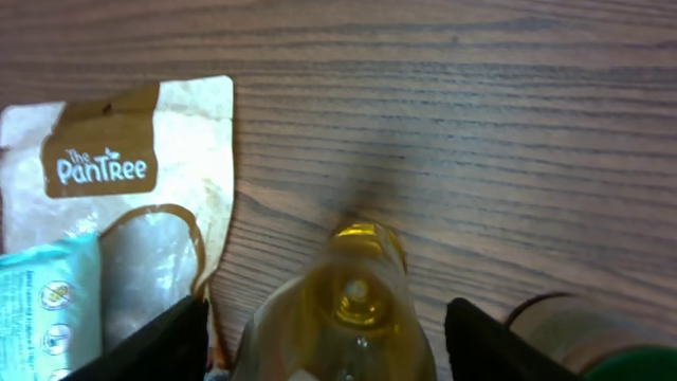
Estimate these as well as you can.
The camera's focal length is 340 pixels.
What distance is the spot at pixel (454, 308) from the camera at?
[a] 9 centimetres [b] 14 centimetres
a
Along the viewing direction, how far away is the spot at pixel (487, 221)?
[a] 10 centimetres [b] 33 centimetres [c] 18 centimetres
c
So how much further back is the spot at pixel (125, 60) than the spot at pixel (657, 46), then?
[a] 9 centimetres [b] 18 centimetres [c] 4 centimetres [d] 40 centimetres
c
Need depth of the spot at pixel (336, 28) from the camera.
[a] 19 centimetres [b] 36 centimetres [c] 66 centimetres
a
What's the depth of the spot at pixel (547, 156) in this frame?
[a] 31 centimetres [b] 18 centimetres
b
